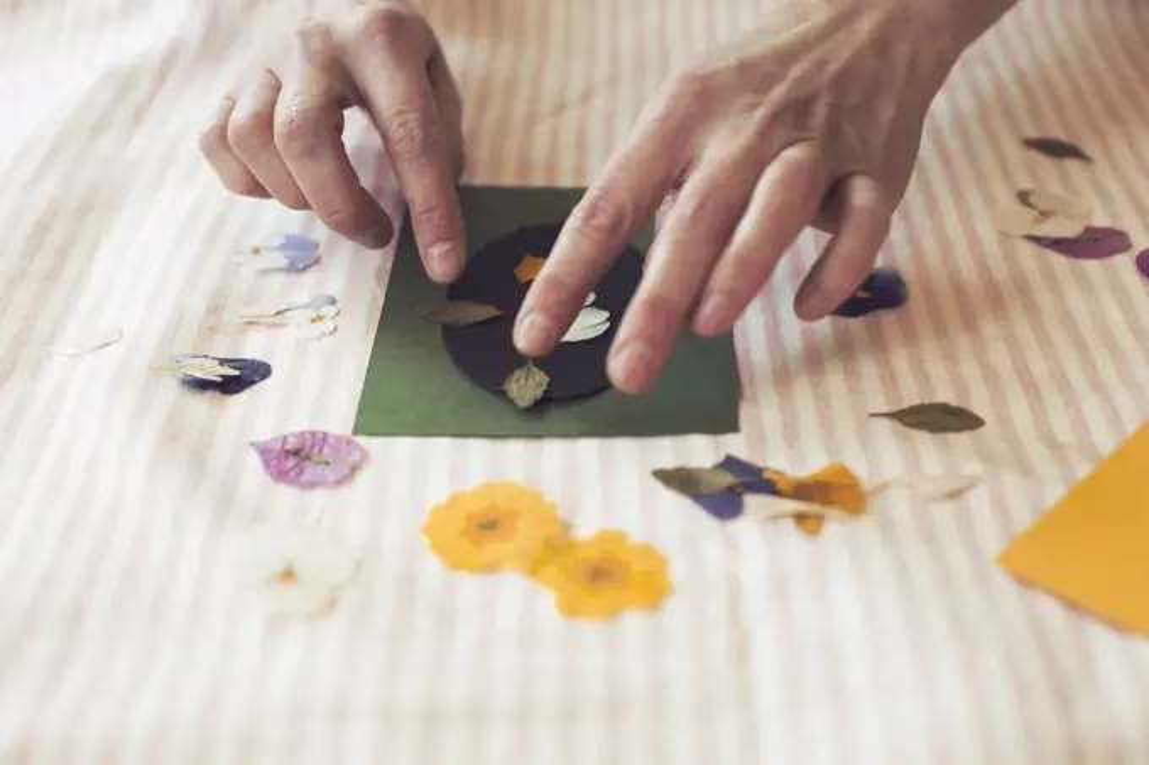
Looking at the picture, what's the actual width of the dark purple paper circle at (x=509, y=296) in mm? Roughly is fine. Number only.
59
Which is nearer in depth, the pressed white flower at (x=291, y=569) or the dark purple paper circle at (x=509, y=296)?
pressed white flower
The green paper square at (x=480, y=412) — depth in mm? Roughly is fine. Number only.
574
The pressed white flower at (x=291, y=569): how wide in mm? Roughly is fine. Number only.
34
